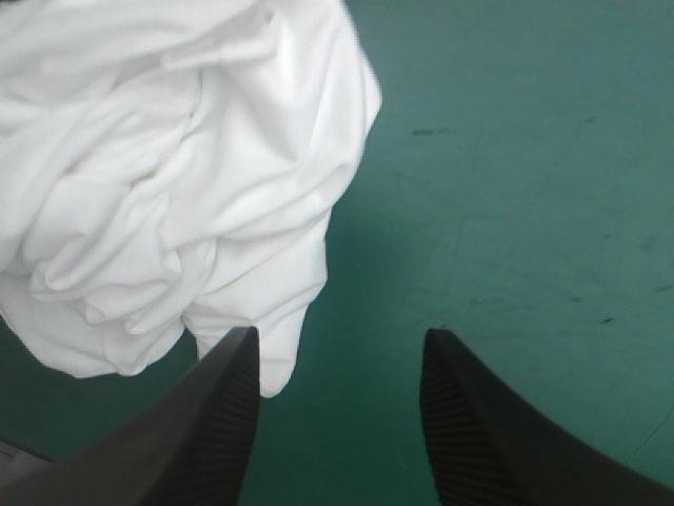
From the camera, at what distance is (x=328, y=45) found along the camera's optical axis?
0.687 ft

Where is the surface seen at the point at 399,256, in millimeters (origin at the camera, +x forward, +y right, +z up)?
(249, 31, -13)

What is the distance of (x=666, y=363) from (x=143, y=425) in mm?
267

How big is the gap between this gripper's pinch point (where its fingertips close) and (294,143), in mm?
103

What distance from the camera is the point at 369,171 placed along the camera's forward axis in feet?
0.799

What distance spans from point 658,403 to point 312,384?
173mm

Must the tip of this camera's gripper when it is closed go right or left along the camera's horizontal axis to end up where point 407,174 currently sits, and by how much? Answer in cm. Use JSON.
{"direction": "right", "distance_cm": 3.2}

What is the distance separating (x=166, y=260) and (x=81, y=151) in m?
0.049

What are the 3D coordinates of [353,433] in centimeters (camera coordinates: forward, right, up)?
(25.8, 0.9, -10.1)

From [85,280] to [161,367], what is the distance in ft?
0.257

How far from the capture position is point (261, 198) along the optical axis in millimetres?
205

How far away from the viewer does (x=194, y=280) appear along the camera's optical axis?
21.0cm

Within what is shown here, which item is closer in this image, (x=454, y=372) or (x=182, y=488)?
(x=182, y=488)

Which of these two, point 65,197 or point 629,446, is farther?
point 629,446

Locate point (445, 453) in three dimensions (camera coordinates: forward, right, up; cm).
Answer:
(10.1, 2.1, -4.3)

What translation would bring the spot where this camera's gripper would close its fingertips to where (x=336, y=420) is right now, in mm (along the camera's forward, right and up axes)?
(134, -1, -62)

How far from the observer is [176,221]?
0.198m

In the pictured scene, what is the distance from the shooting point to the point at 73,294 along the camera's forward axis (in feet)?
0.628

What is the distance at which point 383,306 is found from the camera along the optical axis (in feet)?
0.826

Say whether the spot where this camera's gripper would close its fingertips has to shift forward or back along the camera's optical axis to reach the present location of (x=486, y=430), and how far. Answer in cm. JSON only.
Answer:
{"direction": "back", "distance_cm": 4.4}

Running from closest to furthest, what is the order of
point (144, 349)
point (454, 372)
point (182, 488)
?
1. point (182, 488)
2. point (454, 372)
3. point (144, 349)

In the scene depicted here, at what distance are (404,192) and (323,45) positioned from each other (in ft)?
0.253

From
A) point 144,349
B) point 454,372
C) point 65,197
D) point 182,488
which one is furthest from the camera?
point 144,349

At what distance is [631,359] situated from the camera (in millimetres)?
260

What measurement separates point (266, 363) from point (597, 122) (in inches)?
7.42

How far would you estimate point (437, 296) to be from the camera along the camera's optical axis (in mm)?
252

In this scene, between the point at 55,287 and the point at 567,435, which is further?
the point at 55,287
